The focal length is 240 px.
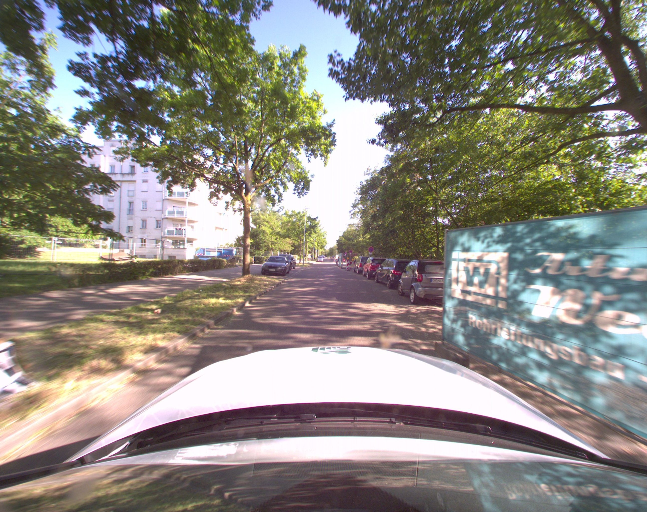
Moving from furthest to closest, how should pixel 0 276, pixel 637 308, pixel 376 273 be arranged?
pixel 376 273, pixel 0 276, pixel 637 308

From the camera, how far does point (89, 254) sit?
29.9 metres

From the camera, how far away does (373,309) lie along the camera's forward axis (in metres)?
7.06

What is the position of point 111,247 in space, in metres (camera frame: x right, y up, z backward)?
(-31.84, 1.06, -35.63)

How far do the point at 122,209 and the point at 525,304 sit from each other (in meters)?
48.3

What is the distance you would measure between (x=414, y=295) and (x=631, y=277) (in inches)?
249

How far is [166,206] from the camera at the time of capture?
3562 centimetres

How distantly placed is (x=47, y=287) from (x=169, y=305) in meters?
5.63

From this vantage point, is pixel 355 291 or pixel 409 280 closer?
pixel 409 280

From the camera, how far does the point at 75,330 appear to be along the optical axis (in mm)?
4267

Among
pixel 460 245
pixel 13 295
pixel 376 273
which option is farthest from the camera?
pixel 376 273

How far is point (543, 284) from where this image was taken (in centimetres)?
258

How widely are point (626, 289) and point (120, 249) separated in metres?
48.6

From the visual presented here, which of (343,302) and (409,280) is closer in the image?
(343,302)

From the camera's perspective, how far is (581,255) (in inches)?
90.3

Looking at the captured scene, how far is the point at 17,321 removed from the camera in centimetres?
488

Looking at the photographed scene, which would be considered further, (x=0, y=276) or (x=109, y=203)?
(x=109, y=203)

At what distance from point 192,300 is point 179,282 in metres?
5.04

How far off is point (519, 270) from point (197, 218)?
4152cm

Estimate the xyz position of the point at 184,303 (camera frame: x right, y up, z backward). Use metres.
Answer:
(-4.13, -1.38, -6.95)

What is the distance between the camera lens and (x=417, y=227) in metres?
17.3

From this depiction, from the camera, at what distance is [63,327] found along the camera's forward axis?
4450mm

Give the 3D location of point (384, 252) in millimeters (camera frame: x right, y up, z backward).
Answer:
(6403, 179, -27585)
